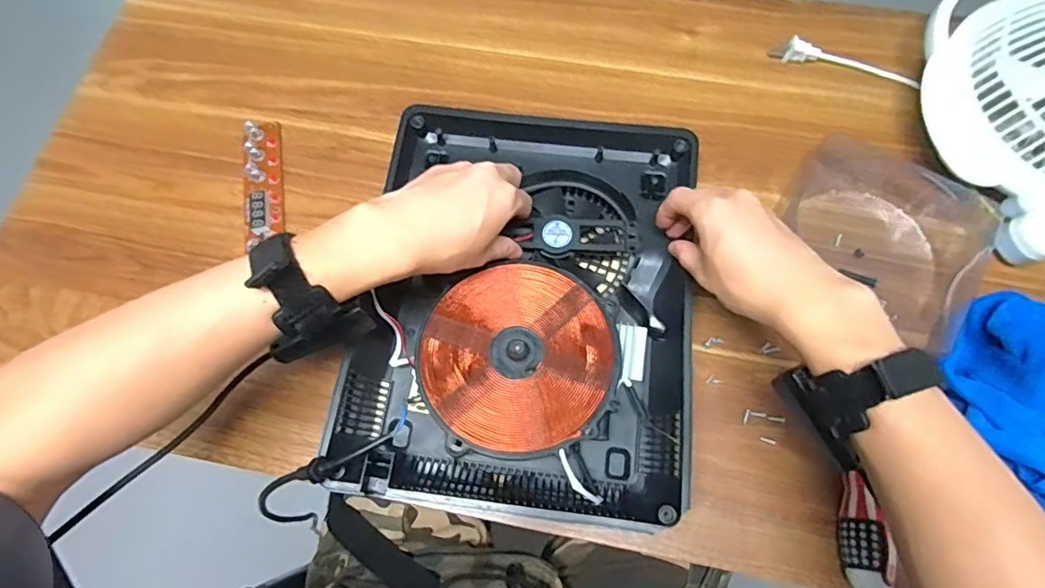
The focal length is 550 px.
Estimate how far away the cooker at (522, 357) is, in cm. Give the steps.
Endpoints: (508, 114), (508, 513)
Actual span ~ 34.3 cm
Span in the image = 513 - 114 = 399 px
Depth = focal length * actual span / span in the image = 550 * 34.3 / 399 = 47.3 cm
